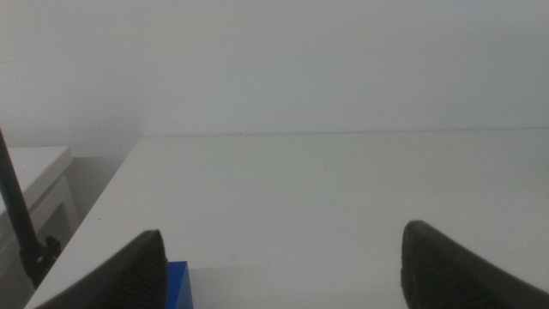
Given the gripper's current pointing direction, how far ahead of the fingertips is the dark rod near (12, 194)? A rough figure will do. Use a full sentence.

Along where the gripper points, the separation between its tips and the dark rod near (12, 194) is 275 mm.

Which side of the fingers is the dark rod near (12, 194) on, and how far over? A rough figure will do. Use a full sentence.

Measured left/right from the fingertips, the dark rod near (12, 194) sits 284 mm to the left.

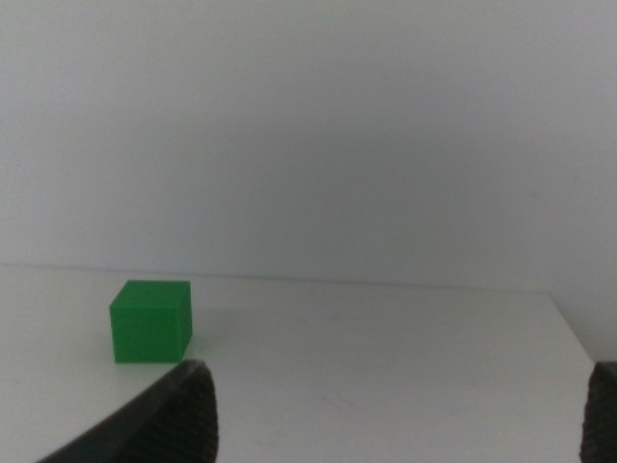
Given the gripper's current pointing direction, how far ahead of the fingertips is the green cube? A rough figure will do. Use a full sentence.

Along where the gripper points, the separation between its tips and the green cube is 333 mm.

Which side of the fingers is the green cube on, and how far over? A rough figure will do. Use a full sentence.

Measured left/right from the fingertips, the green cube sits 182 mm to the left.

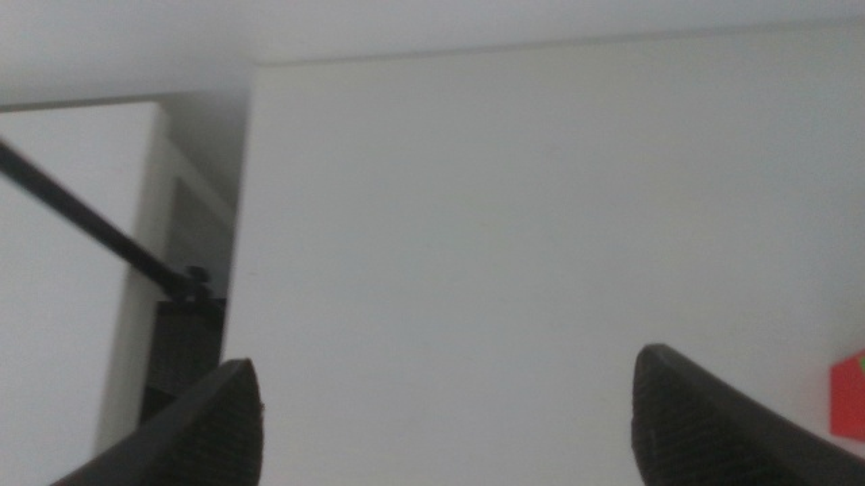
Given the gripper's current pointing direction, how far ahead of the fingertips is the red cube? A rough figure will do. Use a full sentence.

Along where the gripper points, the separation between its tips and the red cube is 268 mm.

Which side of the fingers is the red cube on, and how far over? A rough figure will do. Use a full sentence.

Measured left/right from the fingertips, the red cube sits 287 mm to the right.

